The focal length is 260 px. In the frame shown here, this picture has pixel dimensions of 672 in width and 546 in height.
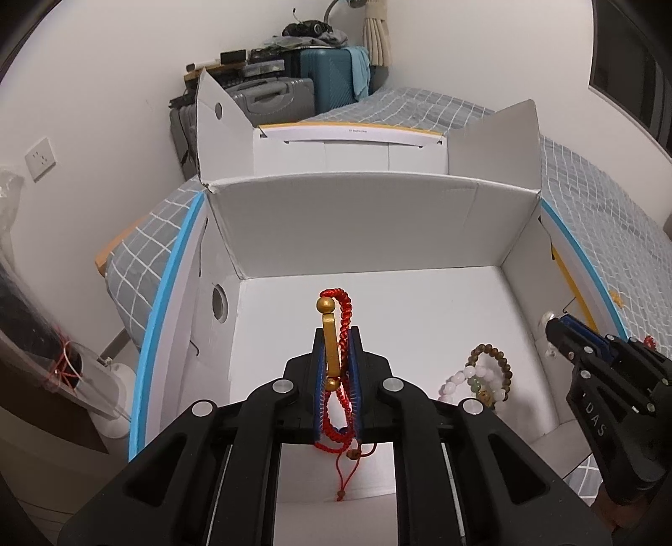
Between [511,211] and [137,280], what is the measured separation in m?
0.458

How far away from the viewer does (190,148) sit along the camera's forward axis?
59.4 centimetres

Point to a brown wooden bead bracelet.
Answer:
(500, 361)

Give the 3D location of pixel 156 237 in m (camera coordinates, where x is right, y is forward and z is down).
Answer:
(-0.256, 0.307, -0.056)

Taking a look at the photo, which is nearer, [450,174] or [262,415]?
[262,415]

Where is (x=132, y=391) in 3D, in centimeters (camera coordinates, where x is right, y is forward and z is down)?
(-69.4, 61.7, 39.6)

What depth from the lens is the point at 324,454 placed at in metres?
0.169

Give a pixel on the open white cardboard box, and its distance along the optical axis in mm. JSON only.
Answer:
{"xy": [369, 226], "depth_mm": 231}

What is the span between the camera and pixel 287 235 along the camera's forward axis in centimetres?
23.1

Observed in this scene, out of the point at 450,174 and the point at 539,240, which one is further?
the point at 450,174

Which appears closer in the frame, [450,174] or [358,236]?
[358,236]

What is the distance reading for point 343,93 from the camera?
843 mm

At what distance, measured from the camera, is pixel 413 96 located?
34.79 inches

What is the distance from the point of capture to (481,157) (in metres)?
0.309

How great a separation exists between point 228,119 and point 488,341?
0.376 meters

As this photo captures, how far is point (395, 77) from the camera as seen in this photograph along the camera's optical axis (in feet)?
3.174

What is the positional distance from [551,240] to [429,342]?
0.563ft

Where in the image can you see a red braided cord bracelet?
(343,318)

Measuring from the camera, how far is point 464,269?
0.949 ft

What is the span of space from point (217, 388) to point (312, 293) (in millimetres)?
133
